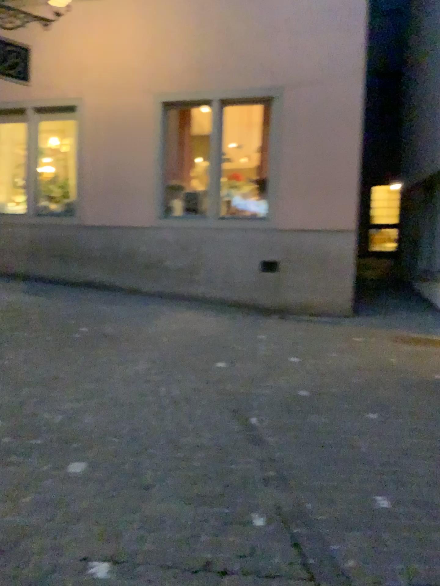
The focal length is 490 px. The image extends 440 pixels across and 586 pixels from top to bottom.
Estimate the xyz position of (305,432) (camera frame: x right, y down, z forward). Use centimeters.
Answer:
(56, 95, 318)

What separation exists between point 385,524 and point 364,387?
1955mm

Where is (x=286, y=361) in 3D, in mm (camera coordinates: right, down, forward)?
(656, 732, 4766)

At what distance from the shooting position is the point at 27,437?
2.83 m

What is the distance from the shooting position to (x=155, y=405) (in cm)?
347

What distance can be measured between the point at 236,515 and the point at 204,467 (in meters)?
0.46

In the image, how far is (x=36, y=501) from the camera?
2227mm

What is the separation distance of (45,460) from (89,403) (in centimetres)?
81

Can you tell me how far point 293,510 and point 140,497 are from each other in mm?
729

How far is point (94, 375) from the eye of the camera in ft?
13.0

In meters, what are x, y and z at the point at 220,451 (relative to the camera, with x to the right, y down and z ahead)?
(0.01, 0.96, 2.87)

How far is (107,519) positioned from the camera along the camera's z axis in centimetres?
213

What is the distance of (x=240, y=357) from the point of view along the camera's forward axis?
4.88 m

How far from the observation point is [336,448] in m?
2.97

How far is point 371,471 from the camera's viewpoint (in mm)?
2699

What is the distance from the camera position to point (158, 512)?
2.20 m
